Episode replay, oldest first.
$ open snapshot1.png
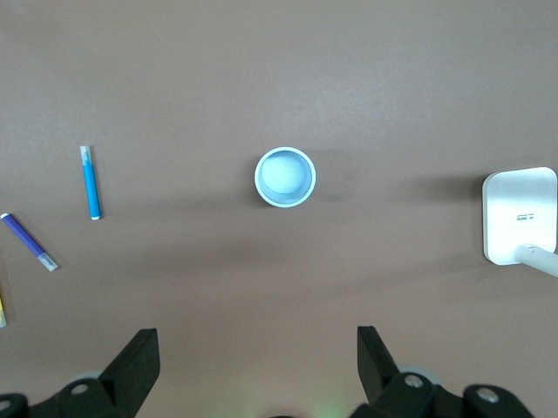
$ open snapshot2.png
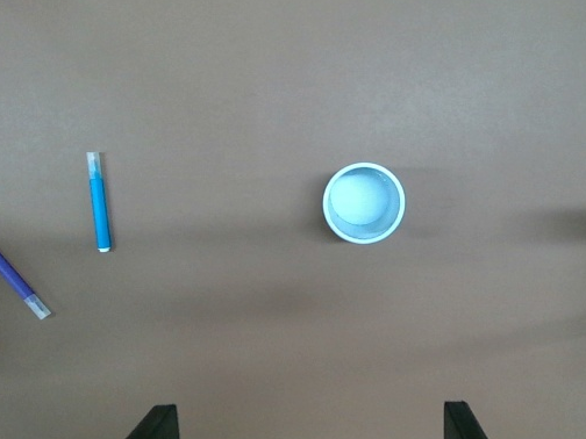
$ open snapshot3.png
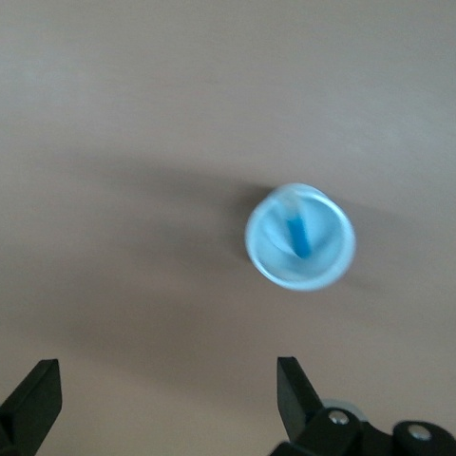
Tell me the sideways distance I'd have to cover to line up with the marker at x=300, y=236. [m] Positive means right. 0.122
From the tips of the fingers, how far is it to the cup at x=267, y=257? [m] 0.230
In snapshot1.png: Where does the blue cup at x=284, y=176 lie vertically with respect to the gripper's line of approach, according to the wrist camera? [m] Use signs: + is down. -0.069
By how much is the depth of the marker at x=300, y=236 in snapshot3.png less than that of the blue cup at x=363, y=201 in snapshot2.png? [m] 0.213
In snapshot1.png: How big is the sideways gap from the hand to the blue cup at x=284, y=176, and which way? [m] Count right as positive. 0.021
